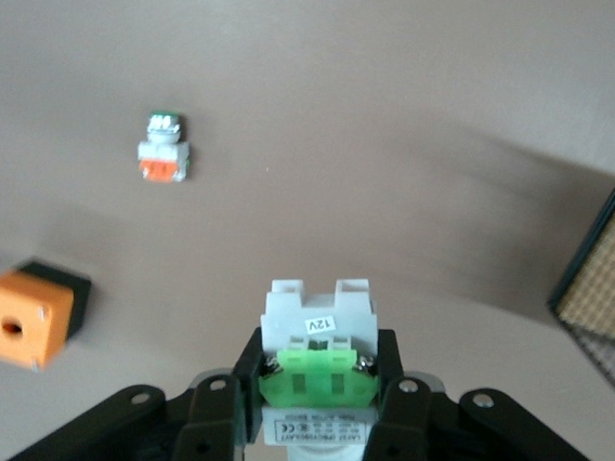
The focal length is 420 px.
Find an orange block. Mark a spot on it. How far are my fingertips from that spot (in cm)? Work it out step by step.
Where the fingertips would meet: pixel (323, 366), depth: about 16.4 cm
Orange block: pixel (35, 305), depth: about 40.5 cm
Ahead = object depth - fingertip depth = 40.5 - 16.4 = 24.1 cm
Right of the fingertips: about -29.6 cm
Down from the fingertips: about 3.3 cm
Straight-line distance = sqrt(ahead^2 + right^2 + down^2) = sqrt(24.1^2 + (-29.6)^2 + 3.3^2) = 38.3 cm
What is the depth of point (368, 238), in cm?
44.2
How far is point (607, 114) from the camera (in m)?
0.40
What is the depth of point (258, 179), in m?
0.42
